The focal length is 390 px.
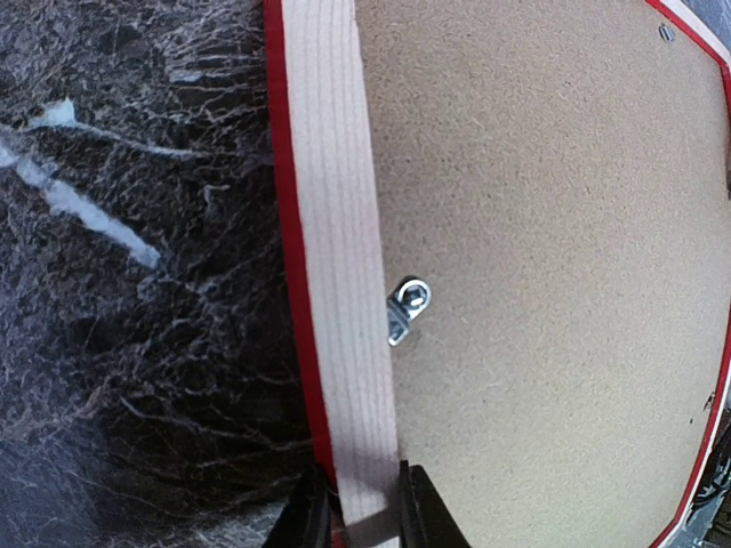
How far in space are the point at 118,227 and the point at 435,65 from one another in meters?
0.083

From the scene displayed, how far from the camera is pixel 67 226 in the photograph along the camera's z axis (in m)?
0.069

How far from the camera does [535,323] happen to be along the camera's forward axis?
108 mm

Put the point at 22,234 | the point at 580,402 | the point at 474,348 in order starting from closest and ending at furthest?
the point at 22,234 → the point at 474,348 → the point at 580,402

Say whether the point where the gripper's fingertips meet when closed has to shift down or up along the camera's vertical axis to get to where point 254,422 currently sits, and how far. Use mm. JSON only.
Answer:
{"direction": "up", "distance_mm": 17}

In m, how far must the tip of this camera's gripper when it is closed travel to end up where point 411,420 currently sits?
0.021

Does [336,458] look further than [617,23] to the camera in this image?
No

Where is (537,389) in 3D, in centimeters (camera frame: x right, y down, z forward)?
(5.8, 3.6, 11.2)

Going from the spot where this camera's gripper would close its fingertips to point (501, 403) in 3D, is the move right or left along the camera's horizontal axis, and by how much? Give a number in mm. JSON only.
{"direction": "right", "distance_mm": 41}

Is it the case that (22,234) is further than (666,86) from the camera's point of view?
No

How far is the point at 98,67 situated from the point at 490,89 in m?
0.097

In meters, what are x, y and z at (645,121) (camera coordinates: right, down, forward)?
(0.120, -0.064, 0.123)

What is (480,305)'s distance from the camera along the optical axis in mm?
99

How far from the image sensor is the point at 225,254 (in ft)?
0.274

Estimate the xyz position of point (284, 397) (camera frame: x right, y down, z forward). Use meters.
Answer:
(-0.017, 0.030, 0.093)

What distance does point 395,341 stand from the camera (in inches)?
3.59

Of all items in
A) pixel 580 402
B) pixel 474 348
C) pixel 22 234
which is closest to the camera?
pixel 22 234

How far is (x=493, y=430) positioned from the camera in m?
0.107

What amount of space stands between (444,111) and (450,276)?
0.134 feet

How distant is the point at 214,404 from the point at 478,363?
6.9 cm

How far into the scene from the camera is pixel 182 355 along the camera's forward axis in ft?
0.270

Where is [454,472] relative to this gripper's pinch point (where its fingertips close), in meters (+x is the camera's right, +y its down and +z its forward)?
(0.027, 0.005, 0.013)

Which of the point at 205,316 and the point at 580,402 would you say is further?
the point at 580,402

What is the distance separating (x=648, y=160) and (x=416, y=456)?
144 mm

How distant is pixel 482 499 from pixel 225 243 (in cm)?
11.2

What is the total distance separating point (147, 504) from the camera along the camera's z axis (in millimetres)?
82

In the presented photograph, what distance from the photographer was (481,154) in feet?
0.306
